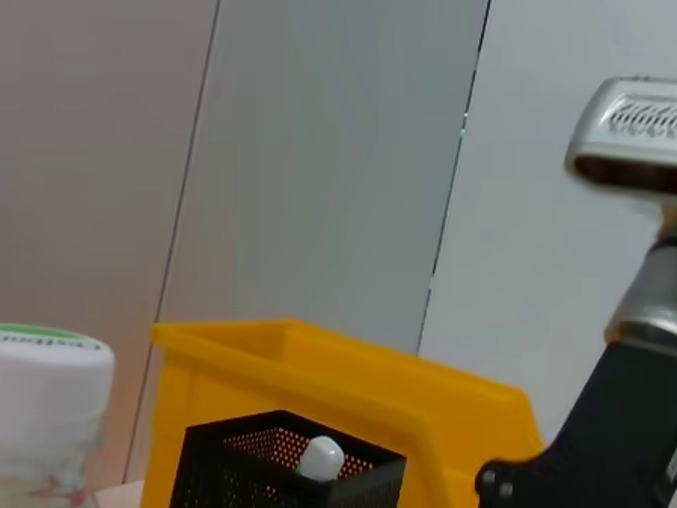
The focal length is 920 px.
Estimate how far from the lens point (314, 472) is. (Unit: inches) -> 14.3 in
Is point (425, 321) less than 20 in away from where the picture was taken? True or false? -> False
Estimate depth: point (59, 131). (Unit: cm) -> 52.0 cm
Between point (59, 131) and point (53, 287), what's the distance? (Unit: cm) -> 9.0 cm
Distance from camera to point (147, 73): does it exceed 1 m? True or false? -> False
